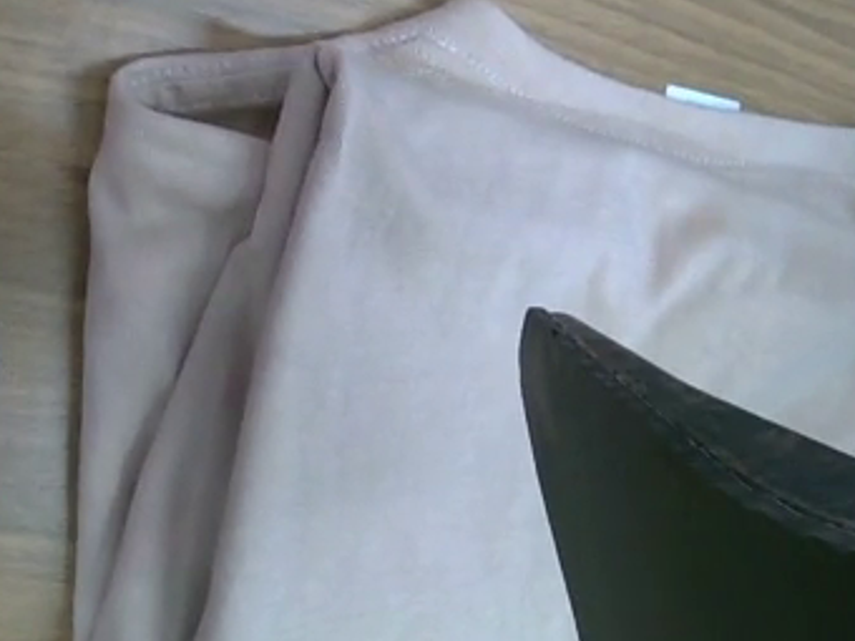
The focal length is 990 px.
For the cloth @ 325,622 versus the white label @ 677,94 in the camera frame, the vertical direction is down.
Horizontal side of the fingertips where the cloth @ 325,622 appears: right
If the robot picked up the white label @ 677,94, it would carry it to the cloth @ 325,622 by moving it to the left in the frame.
